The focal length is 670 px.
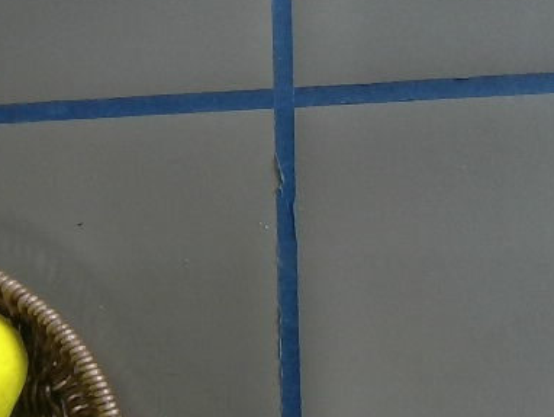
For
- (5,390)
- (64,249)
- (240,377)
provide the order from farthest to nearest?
(64,249), (240,377), (5,390)

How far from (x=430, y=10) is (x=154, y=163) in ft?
0.521

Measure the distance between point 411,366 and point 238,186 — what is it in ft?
0.412

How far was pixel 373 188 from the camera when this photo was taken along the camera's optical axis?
0.333 metres

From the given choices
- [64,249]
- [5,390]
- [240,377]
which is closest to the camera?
[5,390]

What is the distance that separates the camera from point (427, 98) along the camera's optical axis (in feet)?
1.088

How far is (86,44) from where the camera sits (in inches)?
14.41

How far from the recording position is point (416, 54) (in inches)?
13.13

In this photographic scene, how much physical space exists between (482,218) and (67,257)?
0.702ft

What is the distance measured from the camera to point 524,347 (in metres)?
0.314

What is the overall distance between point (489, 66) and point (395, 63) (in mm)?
46

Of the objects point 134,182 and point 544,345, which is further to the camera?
point 134,182

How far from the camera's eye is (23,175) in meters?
0.367

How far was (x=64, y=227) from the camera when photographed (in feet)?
1.185

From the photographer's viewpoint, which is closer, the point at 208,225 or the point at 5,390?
the point at 5,390

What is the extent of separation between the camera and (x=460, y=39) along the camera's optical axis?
0.330 meters

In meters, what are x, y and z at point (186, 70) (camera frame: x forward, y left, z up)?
(0.355, 0.046, 0.070)

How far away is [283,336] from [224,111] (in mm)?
119

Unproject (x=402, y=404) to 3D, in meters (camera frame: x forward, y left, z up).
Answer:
(0.323, -0.062, -0.097)

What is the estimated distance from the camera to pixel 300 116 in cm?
34.2

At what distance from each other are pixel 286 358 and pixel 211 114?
130 mm

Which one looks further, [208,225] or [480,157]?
[208,225]

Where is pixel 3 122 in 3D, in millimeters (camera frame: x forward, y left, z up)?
(371, 144, 45)
